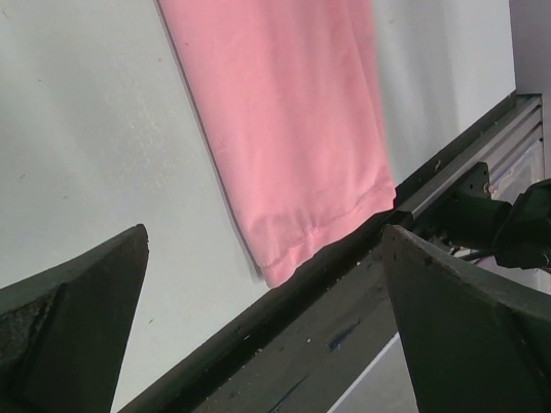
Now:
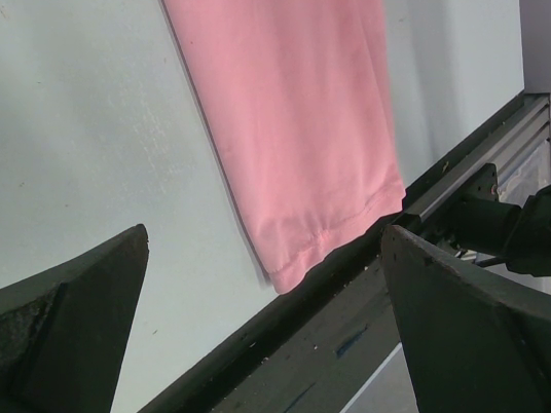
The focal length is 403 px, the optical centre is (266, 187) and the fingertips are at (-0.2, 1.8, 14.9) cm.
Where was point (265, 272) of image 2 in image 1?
[257, 267]
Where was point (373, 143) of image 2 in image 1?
[364, 144]
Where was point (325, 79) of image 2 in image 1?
[317, 81]
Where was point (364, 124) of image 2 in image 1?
[354, 126]
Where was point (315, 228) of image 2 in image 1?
[305, 226]
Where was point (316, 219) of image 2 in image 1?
[306, 217]
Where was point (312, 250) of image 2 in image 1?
[302, 246]
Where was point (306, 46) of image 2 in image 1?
[299, 49]
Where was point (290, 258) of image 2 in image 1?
[280, 253]
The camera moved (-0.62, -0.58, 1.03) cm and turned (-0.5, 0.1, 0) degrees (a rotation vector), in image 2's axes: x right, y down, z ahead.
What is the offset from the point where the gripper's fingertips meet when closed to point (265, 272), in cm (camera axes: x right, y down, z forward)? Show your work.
Same point in image 1: (257, 267)
Lens distortion: small
Without the rotation = (257, 267) rotated by (0.5, -0.1, 0) degrees = (256, 263)
Shift in x = 256 − 265 = -9 px, too small to triangulate
Depth ≈ 31.9 cm
Right of the camera = (x − centre x) × depth ÷ focal length = (265 − 266) × 31.9 ÷ 403 = -0.1 cm
Down from the camera = (y − centre y) × depth ÷ focal length = (272 − 187) × 31.9 ÷ 403 = 6.7 cm
From the fingertips = (right, down, depth) − fingertips = (-0.1, 6.7, 31.9) − (-0.2, 1.8, 14.9) = (0.1, 4.9, 17.0) cm
Between the fingers? no
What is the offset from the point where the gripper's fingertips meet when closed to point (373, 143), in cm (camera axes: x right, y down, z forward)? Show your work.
Same point in image 1: (364, 144)
Lens distortion: small
Without the rotation = (364, 144) rotated by (0.5, -0.1, 0) degrees = (363, 140)
Shift in x = 363 − 373 = -10 px
Pixels from centre = 363 − 266 = 97 px
Depth = (focal length × move right − pixels from centre × move ahead) ÷ shift = (403 × (-0.62) − 97 × 1.03) ÷ (-10) = (-249.86 − 99.91) ÷ (-10) = -349.77 ÷ (-10) = 35.0 cm
Right of the camera = (x − centre x) × depth ÷ focal length = (373 − 266) × 35.0 ÷ 403 = 9.3 cm
Down from the camera = (y − centre y) × depth ÷ focal length = (143 − 187) × 35.0 ÷ 403 = -3.8 cm
From the fingertips = (right, down, depth) − fingertips = (9.3, -3.8, 35.0) − (-0.2, 1.8, 14.9) = (9.5, -5.6, 20.1) cm
Between the fingers? no
